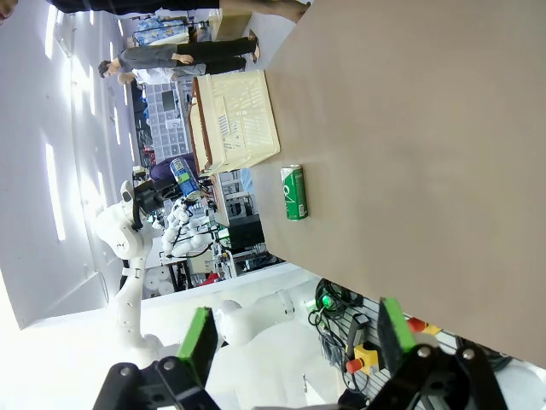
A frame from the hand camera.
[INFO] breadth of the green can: 5.1 cm.
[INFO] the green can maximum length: 13.1 cm.
